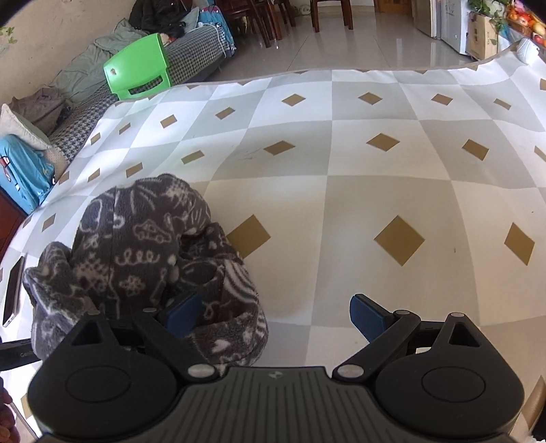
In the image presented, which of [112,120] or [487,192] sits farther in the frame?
[112,120]

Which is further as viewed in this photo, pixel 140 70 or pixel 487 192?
pixel 140 70

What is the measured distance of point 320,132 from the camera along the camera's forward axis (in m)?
0.41

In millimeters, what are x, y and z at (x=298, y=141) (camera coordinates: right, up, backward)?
(40, 160, -407)

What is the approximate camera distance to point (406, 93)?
1.463 feet

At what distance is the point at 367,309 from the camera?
0.11 m

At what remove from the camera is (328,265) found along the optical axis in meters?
0.25

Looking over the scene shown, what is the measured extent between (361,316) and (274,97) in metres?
0.55

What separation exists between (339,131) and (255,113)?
0.21 m

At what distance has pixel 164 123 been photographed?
23.35 inches

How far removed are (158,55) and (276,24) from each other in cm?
178.1

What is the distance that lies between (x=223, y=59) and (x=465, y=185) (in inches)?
72.80

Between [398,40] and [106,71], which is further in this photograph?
[398,40]

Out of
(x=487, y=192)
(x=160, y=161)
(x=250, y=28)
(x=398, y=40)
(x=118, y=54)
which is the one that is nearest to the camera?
(x=487, y=192)

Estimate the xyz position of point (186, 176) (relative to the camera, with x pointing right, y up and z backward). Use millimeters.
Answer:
(-145, 100, -393)

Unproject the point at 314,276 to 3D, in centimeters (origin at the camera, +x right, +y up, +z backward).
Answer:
(3.9, -3.9, -24.6)

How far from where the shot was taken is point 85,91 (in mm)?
909

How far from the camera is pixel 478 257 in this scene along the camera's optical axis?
0.676ft

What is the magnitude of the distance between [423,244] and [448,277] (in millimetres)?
45

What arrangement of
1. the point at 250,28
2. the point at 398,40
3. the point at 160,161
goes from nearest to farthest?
1. the point at 160,161
2. the point at 398,40
3. the point at 250,28

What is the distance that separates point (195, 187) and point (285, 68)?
140.1 centimetres

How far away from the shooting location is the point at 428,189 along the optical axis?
26.9 cm

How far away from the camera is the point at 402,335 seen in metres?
0.07
